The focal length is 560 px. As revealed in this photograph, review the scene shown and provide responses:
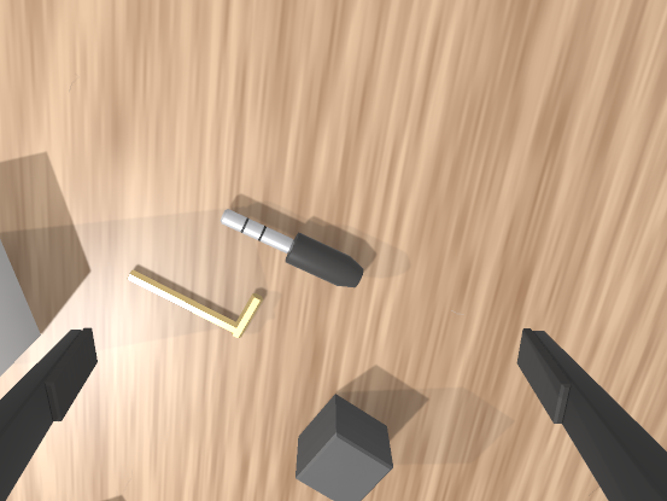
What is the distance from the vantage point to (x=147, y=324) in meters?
0.241

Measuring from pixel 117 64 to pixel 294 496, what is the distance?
211 mm

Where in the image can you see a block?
(343, 453)

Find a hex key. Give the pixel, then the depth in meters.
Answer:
(200, 308), 0.235 meters

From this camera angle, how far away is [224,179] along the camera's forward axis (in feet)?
0.723

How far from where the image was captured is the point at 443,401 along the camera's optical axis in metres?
0.256

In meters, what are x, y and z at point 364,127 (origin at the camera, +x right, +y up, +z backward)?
(0.012, 0.046, -0.214)

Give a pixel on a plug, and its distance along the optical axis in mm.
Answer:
(302, 251), 217 mm

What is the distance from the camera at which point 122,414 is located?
0.257 metres

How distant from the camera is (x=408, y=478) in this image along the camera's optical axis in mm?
271

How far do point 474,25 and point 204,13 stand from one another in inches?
3.78

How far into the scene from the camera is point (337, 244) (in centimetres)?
23.0

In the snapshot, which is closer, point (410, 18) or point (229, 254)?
point (410, 18)

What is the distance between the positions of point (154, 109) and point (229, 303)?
8.4cm

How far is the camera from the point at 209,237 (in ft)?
0.749

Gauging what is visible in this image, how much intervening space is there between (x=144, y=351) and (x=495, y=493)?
0.587ft

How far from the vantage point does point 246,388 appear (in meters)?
0.253

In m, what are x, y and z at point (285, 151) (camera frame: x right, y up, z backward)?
(-0.019, 0.038, -0.217)

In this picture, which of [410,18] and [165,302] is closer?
[410,18]
